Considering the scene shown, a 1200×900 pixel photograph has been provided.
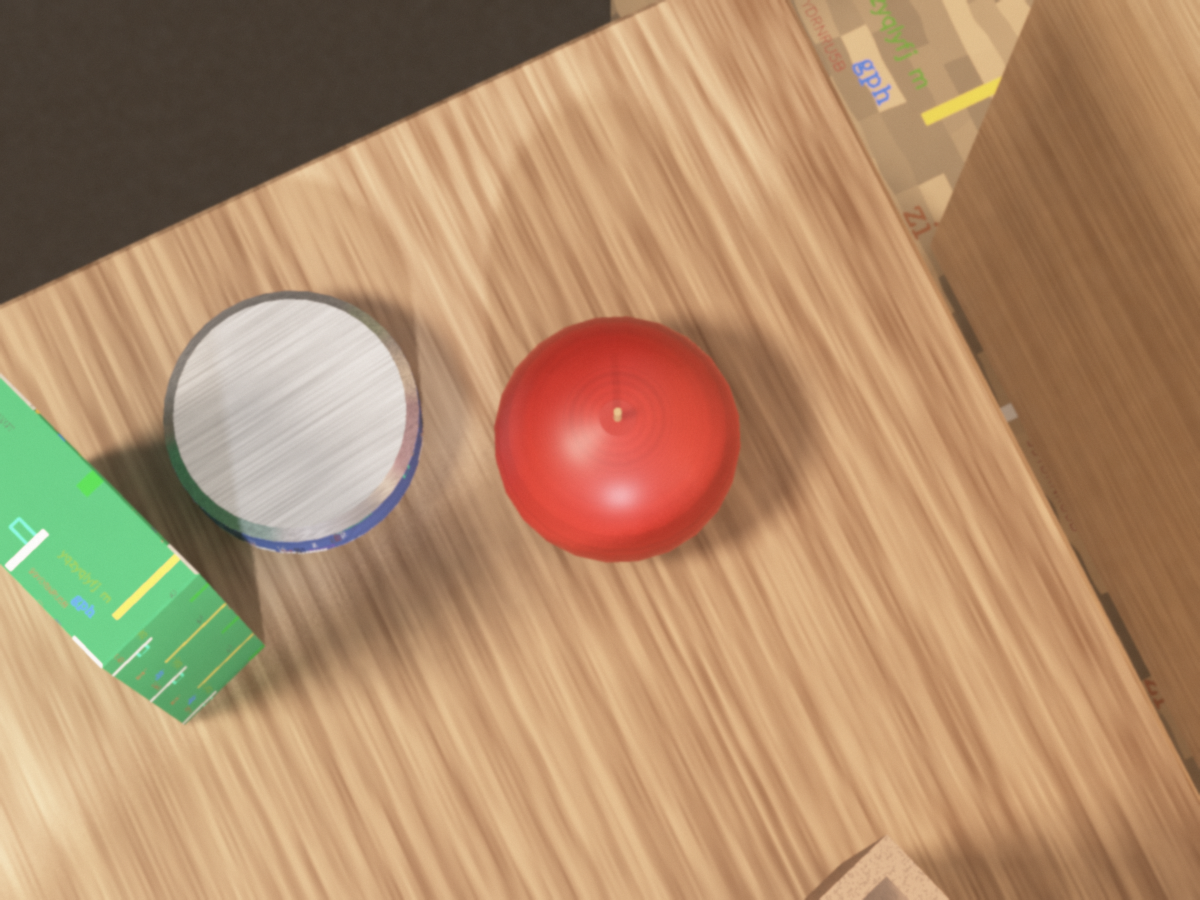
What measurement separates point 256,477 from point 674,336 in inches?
5.72

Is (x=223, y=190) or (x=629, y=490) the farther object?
(x=223, y=190)

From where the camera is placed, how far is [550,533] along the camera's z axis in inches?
39.87

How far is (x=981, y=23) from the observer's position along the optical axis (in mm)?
1859

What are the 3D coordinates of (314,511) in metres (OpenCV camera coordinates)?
(-0.094, 0.020, 1.026)

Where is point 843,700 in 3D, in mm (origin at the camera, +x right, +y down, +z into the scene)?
(82, 84, 1050)

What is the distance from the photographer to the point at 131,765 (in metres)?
1.05

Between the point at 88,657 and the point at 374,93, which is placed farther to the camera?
the point at 374,93

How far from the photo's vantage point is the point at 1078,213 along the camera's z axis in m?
1.48

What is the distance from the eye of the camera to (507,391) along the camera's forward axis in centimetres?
101.5

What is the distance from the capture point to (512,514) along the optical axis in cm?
106.1

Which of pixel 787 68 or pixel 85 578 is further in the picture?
pixel 787 68

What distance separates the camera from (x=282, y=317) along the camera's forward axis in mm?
1037

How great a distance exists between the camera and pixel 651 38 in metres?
1.09

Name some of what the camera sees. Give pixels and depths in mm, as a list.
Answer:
- can (293, 421): 1031 mm

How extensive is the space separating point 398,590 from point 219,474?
0.07 meters

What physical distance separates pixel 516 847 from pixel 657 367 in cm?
17.1
